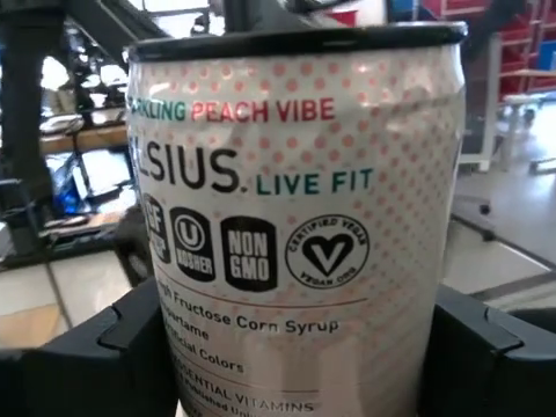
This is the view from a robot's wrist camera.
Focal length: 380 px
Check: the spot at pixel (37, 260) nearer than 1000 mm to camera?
yes

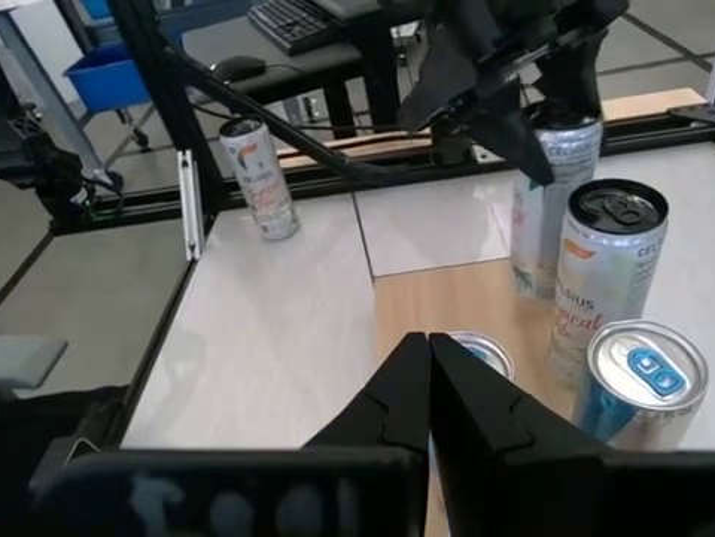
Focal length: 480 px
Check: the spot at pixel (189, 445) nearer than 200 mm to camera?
no

